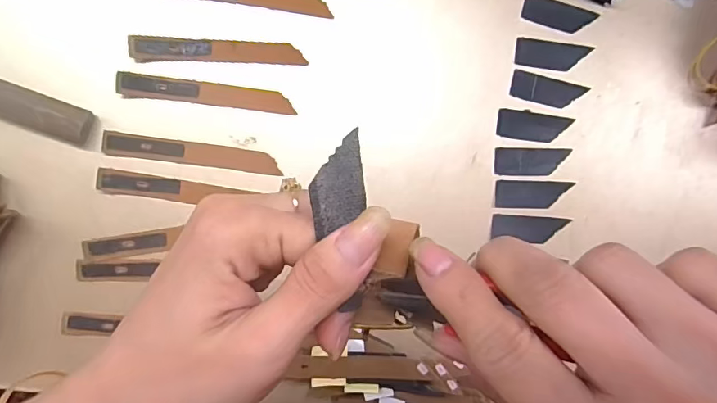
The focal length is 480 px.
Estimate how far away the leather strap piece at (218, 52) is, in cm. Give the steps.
Edges: (128, 48), (300, 52)
Real size ≈ 12.9 cm
Size in the image = √((300 − 128)² + (52 − 48)²) = 172 px
Depth = focal length × real size ÷ size in the image = 480 × 12.9 ÷ 172 = 36.0 cm
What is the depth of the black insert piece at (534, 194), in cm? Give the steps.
Edges: (495, 183), (573, 185)
Real size ≈ 6.6 cm
Size in the image = √((573 − 495)² + (185 − 183)²) = 78 px
Depth = focal length × real size ÷ size in the image = 480 × 6.6 ÷ 78 = 40.6 cm
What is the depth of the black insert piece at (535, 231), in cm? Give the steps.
Edges: (492, 217), (570, 222)
Real size ≈ 6.7 cm
Size in the image = √((570 − 492)² + (222 − 217)²) = 78 px
Depth = focal length × real size ÷ size in the image = 480 × 6.7 ÷ 78 = 41.2 cm
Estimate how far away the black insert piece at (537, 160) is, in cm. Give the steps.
Edges: (494, 154), (568, 155)
Real size ≈ 6.3 cm
Size in the image = √((568 − 494)² + (155 − 154)²) = 74 px
Depth = focal length × real size ÷ size in the image = 480 × 6.3 ÷ 74 = 40.9 cm
